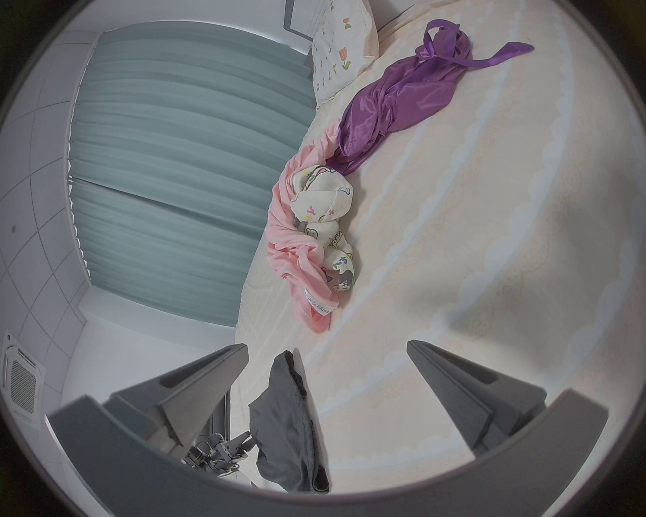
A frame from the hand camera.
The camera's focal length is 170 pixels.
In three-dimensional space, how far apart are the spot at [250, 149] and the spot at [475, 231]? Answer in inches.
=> Approximately 60.9 inches.
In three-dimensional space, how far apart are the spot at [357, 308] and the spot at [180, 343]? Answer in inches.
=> Approximately 110.6 inches.
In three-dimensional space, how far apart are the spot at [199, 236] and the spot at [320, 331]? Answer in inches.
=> Approximately 71.6 inches.
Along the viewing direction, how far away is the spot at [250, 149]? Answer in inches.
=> It's roughly 46.9 inches from the lens.
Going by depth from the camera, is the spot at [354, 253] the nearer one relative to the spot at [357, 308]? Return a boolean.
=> False
